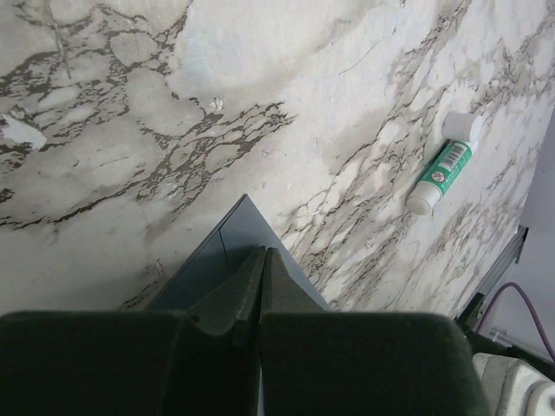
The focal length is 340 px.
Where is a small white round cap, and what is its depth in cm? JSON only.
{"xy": [425, 197], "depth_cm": 23.3}
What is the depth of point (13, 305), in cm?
9.1
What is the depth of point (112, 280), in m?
0.109
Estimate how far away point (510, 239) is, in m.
0.623
